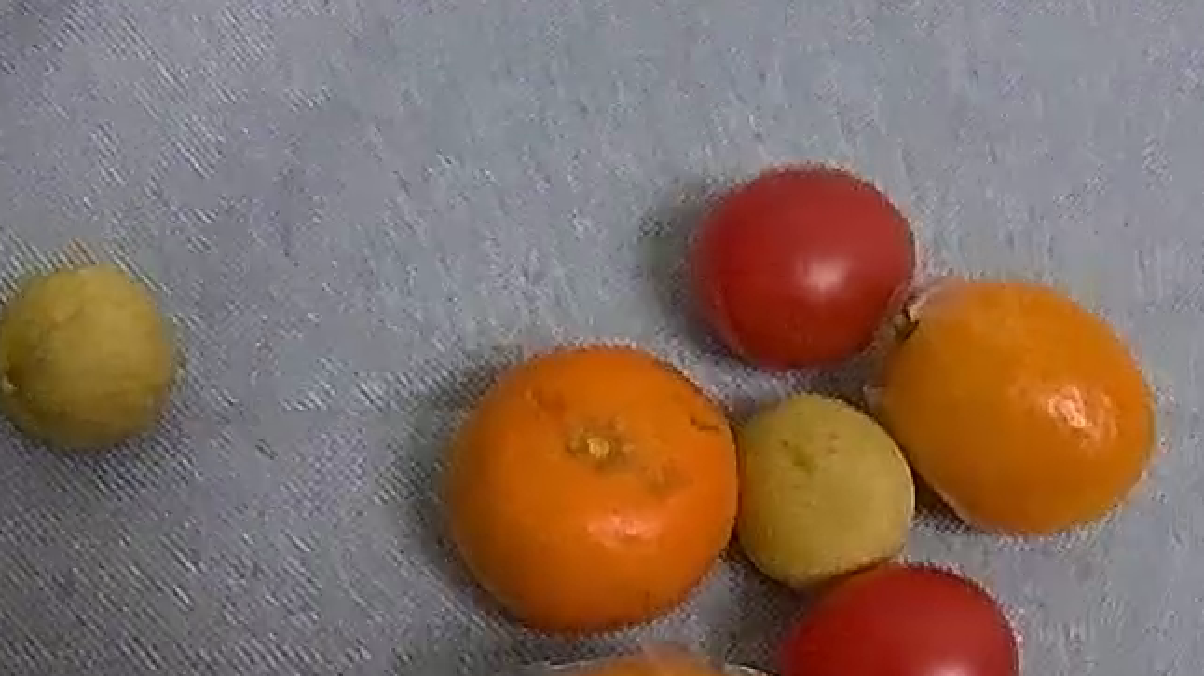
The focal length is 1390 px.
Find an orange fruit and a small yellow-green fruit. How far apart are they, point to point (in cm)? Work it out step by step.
Orange fruit: at (586, 472), depth ≈ 17.5 cm
Small yellow-green fruit: at (79, 362), depth ≈ 17.7 cm
Offset across the image ≈ 7.2 cm
Depth offset = 17.7 - 17.5 = 0.2 cm
Straight-line distance = √(offset across the image² + depth offset²) = √(7.2² + 0.2²) = 7.2 cm
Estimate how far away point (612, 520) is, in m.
0.175
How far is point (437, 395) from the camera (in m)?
0.204
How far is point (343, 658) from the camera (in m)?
0.190
